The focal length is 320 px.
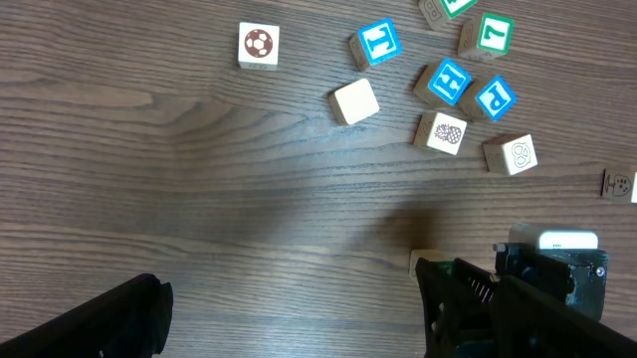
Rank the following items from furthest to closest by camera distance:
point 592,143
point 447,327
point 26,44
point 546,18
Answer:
1. point 592,143
2. point 546,18
3. point 26,44
4. point 447,327

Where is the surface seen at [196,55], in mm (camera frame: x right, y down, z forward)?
(-104, -106, 272)

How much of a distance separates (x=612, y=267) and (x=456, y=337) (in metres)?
0.297

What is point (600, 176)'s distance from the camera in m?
0.341

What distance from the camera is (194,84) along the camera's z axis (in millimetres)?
275

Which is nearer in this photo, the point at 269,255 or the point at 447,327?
the point at 447,327

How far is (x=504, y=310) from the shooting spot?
0.084m

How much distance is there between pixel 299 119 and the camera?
0.291 metres

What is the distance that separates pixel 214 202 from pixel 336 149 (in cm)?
12.1

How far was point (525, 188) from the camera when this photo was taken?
0.331 m

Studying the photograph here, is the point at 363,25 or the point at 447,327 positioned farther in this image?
the point at 363,25

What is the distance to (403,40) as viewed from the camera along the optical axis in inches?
11.58

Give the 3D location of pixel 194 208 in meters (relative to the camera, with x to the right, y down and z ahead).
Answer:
(-0.111, 0.025, 0.288)

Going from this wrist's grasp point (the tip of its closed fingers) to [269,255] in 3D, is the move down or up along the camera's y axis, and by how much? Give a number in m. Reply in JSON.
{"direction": "down", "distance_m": 0.036}

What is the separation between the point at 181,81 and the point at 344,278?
234 millimetres

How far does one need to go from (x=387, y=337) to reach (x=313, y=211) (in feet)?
0.514

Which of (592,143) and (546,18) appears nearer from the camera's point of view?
(546,18)

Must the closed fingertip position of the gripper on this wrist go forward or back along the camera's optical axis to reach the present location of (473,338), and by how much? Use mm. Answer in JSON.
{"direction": "forward", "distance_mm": 96}

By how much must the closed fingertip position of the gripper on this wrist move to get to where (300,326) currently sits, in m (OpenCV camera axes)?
(-0.018, 0.110, 0.222)

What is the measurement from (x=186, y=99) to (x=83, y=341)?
240 millimetres

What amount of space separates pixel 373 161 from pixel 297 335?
0.187 meters

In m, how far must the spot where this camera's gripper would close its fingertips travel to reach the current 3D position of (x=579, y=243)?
0.169

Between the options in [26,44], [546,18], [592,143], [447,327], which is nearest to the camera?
[447,327]

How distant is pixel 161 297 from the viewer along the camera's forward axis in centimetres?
9.8

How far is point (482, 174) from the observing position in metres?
0.322

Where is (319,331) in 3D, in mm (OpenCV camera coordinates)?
(1, 151, 321)

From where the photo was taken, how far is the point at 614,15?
31.9 cm
